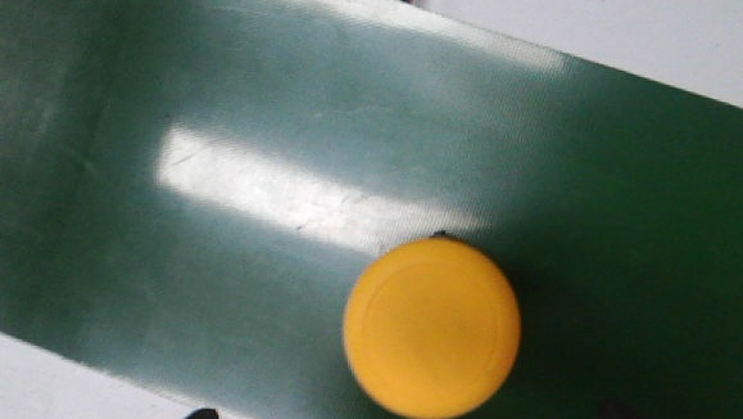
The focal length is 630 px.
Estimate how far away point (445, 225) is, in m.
0.203
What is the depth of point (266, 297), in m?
0.210
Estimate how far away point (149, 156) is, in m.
0.212
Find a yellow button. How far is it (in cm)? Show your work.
Pixel: (431, 314)
Edge pixels: (344, 329), (520, 329)
Apparent size = 520 - 344 = 176 px
Real size ~ 4.1 cm
Depth = focal length * real size / apparent size = 630 * 4.1 / 176 = 14.7 cm
